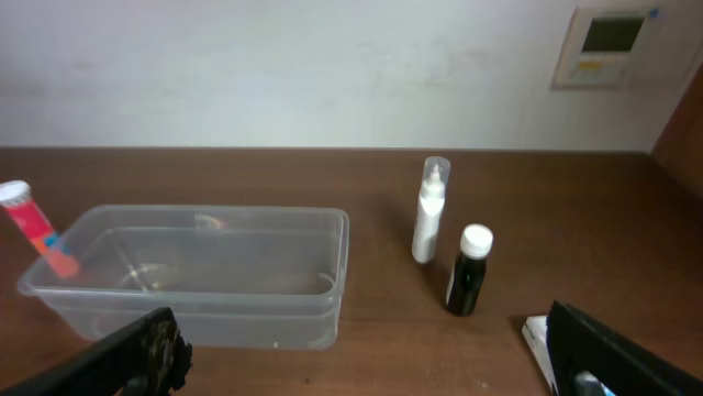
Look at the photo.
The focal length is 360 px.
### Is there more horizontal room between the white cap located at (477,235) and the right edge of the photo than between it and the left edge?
No.

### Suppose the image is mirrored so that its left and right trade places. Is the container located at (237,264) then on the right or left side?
Right.

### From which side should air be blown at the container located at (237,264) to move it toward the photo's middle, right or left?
Left.

